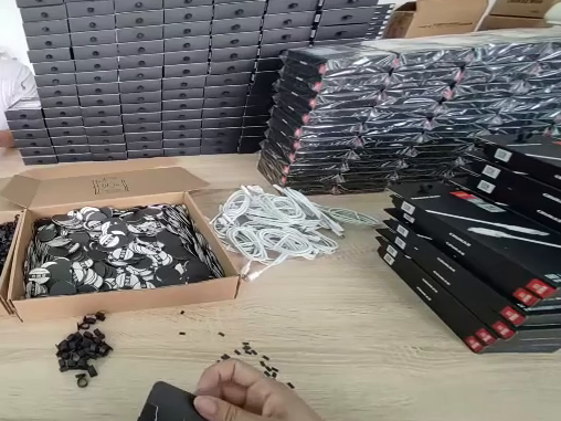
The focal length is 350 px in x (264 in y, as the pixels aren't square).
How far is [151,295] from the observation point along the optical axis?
0.478 m

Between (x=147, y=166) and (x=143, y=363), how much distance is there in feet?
2.042

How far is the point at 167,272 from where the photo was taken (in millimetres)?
519

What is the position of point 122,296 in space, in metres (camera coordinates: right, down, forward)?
(-0.201, 0.161, 0.460)

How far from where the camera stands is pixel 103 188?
685 mm

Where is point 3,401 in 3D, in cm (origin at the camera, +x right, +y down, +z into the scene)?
(-28.5, 29.1, 31.4)

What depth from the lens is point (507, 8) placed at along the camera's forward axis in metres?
2.764

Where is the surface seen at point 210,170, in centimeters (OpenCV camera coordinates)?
(-15.3, -12.7, 87.8)

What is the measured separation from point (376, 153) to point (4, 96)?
1052 mm

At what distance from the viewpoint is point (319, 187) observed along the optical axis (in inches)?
32.83

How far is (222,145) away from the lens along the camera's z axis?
0.968 meters

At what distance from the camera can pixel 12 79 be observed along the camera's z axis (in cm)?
88.7

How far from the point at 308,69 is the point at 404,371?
0.580 meters

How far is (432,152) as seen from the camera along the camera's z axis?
33.45 inches

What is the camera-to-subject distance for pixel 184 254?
562 millimetres
